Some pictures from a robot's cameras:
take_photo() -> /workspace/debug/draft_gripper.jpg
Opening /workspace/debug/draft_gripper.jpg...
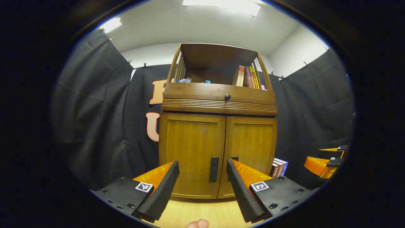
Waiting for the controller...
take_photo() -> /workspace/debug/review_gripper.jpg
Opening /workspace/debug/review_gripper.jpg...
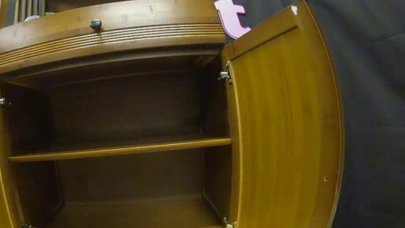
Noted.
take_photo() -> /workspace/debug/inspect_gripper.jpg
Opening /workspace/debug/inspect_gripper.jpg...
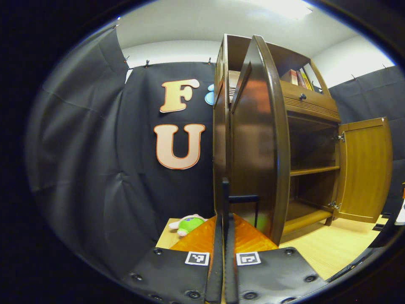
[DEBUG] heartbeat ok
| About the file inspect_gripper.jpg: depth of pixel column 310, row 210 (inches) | 19 |
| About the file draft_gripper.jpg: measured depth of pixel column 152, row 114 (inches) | 38 |
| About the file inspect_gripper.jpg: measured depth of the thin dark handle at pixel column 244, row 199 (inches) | 5 |
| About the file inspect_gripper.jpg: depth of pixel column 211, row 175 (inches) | 36 |
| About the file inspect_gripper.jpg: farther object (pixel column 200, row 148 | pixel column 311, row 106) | pixel column 200, row 148 |
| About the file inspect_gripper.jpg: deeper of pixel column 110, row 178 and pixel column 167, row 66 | pixel column 167, row 66 |
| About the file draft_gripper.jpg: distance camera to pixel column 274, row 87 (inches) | 43 |
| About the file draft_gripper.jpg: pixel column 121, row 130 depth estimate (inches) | 30 |
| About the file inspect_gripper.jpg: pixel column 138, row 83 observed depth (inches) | 36 |
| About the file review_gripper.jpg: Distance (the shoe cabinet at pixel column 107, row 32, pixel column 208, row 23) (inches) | 9 |
